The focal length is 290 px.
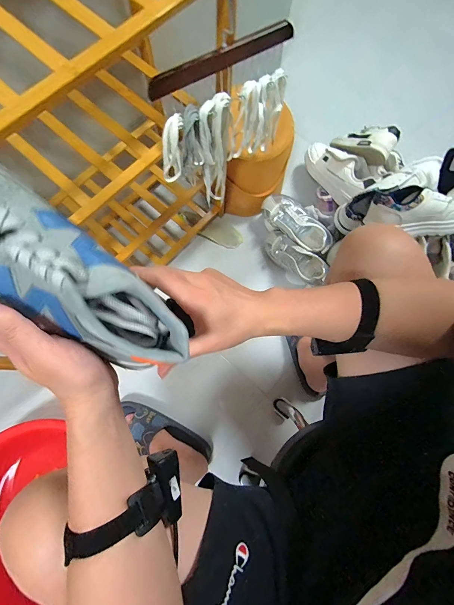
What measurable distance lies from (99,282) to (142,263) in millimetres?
702

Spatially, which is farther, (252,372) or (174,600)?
(252,372)

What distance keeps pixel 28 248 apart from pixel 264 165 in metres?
0.687

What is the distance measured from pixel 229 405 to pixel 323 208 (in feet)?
2.310

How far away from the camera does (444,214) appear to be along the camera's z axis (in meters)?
0.709

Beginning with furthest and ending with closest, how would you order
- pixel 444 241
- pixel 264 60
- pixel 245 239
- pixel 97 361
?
pixel 245 239 > pixel 444 241 > pixel 264 60 > pixel 97 361

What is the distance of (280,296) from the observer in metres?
0.339

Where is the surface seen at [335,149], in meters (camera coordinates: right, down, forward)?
(0.342, -0.483, 0.919)

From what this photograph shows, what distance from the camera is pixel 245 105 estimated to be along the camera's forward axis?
549mm

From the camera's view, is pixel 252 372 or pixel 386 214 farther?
pixel 252 372

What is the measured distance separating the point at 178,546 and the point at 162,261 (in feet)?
2.318

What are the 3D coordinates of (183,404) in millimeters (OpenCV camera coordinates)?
(-125, 296, 839)

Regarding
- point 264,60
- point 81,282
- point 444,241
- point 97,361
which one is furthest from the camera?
point 444,241

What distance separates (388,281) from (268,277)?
62.8cm

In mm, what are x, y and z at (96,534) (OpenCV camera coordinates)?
(-113, 202, 252)

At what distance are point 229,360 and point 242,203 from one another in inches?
19.81

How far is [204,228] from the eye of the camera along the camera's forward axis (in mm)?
973

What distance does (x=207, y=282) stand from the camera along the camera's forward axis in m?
0.324

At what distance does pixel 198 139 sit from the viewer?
1.809ft

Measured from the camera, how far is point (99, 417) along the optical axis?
27.0 centimetres

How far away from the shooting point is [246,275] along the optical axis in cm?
100.2

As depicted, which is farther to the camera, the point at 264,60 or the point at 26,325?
the point at 264,60

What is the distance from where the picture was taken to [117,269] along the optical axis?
259mm
